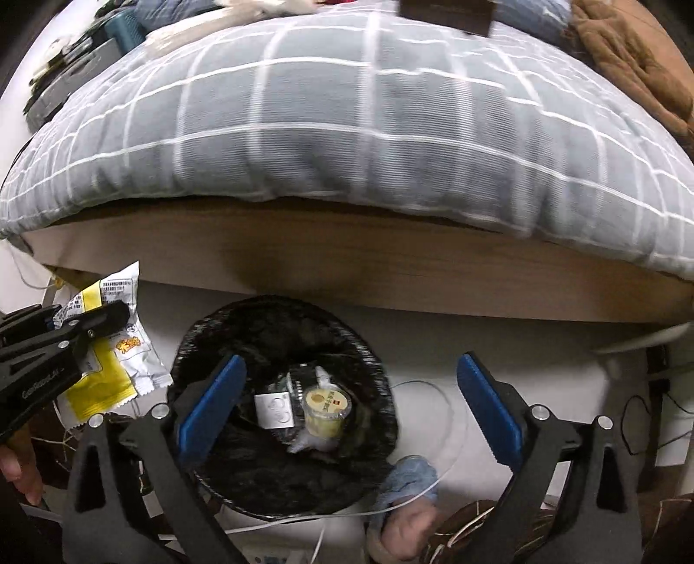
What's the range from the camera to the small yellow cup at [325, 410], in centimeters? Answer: Approximately 43.7 centimeters.
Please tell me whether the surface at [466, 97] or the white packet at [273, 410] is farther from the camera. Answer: The white packet at [273, 410].
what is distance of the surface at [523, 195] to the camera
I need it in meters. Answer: Approximately 0.108 meters.
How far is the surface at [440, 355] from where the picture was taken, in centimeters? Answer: Approximately 53.6 centimeters.
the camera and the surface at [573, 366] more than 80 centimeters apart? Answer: No.
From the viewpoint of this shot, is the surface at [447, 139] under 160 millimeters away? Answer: Yes.
